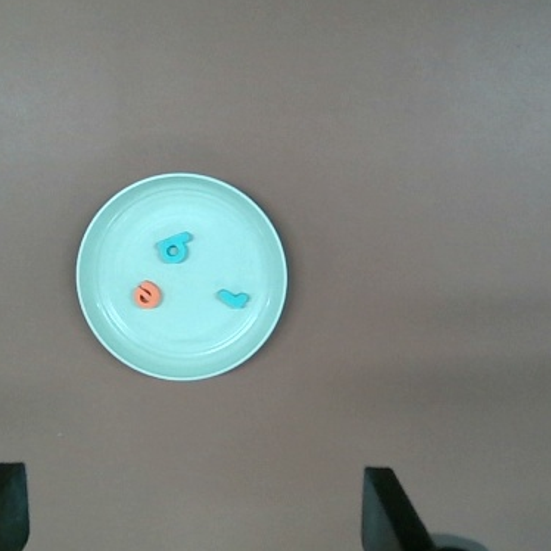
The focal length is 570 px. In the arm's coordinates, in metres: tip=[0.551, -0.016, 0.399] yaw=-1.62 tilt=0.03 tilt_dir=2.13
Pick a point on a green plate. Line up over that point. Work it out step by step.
Green plate: pixel (220, 280)
Spot straight below the gripper: (232, 279)
Error right in the image ~ -0.013 m
Error up in the image ~ -0.002 m
Image right, in the arm's axes = (cos(yaw), sin(yaw)) = (cos(-1.62), sin(-1.62)) = (-0.049, -0.999)
Image up, in the arm's axes = (-sin(yaw), cos(yaw)) = (0.999, -0.049)
Move = error right * image right + error up * image up = -0.013 * (-0.049, -0.999) + (-0.002) * (0.999, -0.049) = (-0.001, 0.013) m
Goal = tip + move = (0.551, -0.016) + (-0.001, 0.013) = (0.550, -0.003) m
Distance to move = sqrt((-0.001)**2 + 0.013**2) = 0.013 m
Lined up before moving (within 0.02 m)? 0.013 < 0.02, so yes
